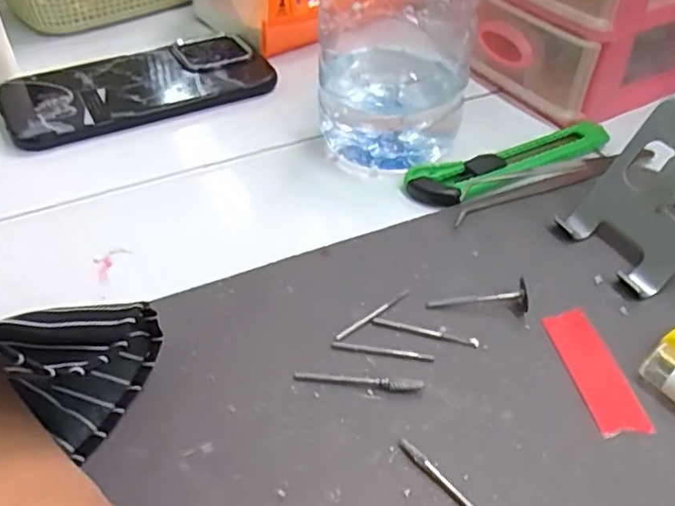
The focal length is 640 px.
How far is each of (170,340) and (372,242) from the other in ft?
0.360

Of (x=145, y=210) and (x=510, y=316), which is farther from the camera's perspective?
(x=145, y=210)

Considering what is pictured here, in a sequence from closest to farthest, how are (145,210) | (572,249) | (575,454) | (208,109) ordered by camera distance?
1. (575,454)
2. (572,249)
3. (145,210)
4. (208,109)

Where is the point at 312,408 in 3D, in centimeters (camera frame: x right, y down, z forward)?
(-1.0, 6.1, 24.9)

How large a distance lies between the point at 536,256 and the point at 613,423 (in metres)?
0.095

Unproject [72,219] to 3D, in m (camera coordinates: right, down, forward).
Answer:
(-0.142, -0.018, 0.345)

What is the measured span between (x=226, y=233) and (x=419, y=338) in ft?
0.484

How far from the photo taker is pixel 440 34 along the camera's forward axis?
316 mm

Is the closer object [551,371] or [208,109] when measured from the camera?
[551,371]

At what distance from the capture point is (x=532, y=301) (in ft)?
0.942

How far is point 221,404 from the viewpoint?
24.9 cm

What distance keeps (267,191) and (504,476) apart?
0.210 metres

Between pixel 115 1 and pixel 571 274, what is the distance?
395 millimetres

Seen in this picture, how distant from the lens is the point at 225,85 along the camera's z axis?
1.387 feet

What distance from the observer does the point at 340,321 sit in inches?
10.92

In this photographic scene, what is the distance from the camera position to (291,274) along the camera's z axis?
30.4 cm

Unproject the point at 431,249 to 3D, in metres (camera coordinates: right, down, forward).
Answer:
(0.046, -0.002, 0.313)

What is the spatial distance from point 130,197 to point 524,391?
9.09 inches

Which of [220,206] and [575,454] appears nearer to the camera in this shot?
[575,454]

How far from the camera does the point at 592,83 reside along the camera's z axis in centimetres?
38.9

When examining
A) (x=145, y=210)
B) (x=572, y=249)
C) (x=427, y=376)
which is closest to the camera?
(x=427, y=376)

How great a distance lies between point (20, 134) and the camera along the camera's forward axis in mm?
375

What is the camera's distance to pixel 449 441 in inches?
9.37
